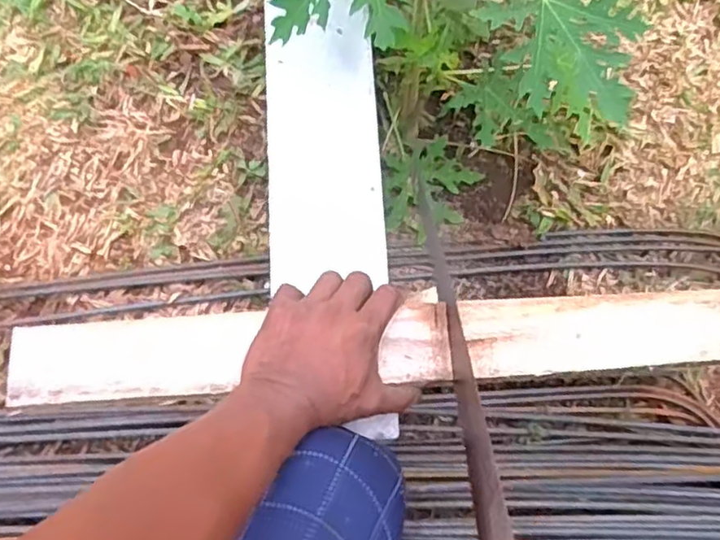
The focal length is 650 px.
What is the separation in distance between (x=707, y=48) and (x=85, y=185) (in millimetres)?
884

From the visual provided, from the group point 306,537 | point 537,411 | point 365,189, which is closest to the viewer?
point 306,537

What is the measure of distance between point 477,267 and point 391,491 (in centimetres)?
40.3

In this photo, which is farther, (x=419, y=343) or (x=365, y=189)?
(x=365, y=189)

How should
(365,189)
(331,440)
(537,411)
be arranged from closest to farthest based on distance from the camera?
(331,440) → (365,189) → (537,411)

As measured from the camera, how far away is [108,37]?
0.92 meters

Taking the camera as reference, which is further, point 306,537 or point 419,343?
point 419,343

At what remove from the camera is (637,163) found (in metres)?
0.85

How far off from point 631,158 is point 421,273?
333mm

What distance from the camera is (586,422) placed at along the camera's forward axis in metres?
0.75

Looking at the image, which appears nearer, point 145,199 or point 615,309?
point 615,309

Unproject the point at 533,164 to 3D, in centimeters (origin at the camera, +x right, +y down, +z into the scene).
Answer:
(21.8, -13.3, 80.7)

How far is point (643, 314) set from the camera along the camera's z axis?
1.726 feet

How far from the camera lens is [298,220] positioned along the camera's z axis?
58.2cm

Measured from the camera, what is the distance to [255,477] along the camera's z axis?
14.62 inches

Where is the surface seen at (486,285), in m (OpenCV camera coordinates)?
(0.158, 0.020, 0.799)

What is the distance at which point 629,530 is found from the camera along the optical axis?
64.8 centimetres

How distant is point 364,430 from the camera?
0.53 m

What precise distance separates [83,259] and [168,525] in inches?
22.71

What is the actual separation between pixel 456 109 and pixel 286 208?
36.5 centimetres

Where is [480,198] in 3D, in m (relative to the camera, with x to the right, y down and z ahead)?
(0.152, -0.090, 0.812)

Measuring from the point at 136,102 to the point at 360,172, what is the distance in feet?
1.39

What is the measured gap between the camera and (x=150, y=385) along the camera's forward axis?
49.2 centimetres
